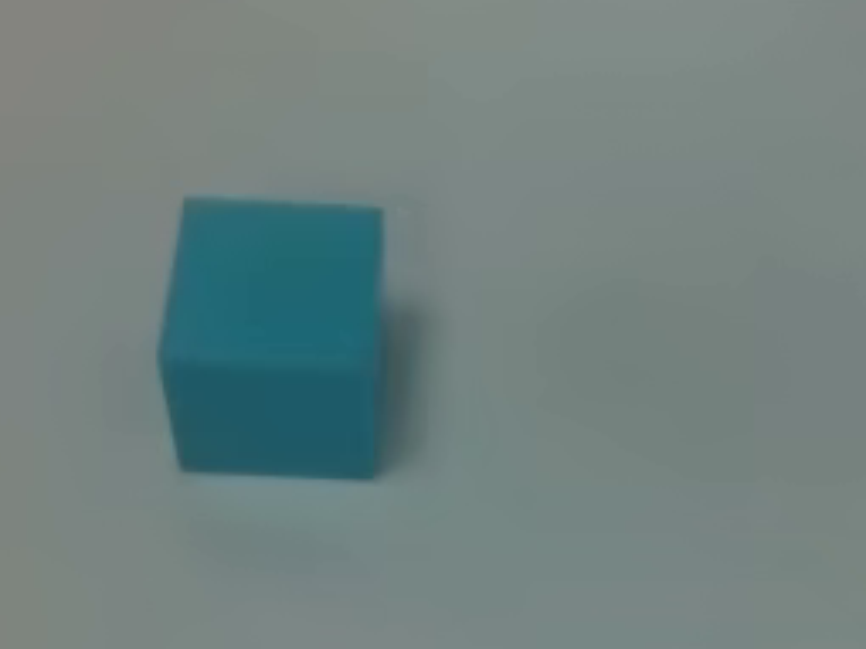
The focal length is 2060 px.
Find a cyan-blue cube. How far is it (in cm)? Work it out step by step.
Location: (276, 293)
Opposite edges: (267, 475), (277, 203)
Apparent span = √((277 - 267)² + (475 - 203)²) = 272 px
Actual span ≈ 5.4 cm
Distance from the camera = focal length · actual span / apparent span = 2060 · 5.4 / 272 = 40.9 cm
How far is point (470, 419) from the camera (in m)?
0.430
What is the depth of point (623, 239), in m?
0.462
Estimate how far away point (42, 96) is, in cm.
48.1
